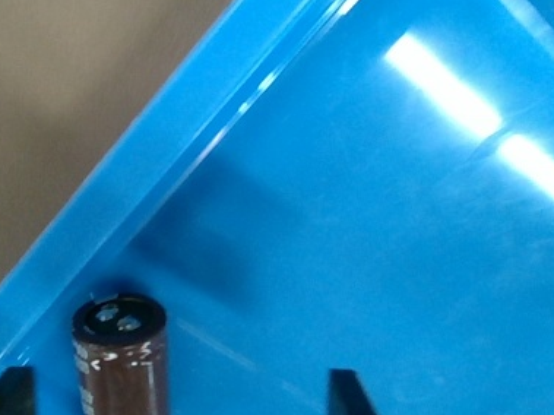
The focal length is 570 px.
Point to the dark brown electrolytic capacitor, then give the depth in m.
column 122, row 396, 0.17 m
